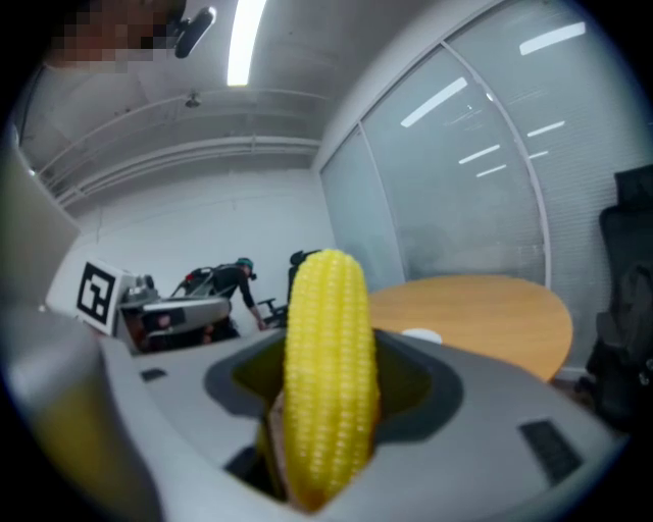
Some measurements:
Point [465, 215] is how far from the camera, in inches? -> Approx. 29.5 in.
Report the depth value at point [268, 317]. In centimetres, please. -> Approx. 166.9 cm.
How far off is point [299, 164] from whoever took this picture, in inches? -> Approx. 91.6 in.
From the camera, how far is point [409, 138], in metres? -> Approx. 0.915 m.
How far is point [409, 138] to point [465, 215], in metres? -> Approx. 0.711 m.
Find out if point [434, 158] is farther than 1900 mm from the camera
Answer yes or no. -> No.
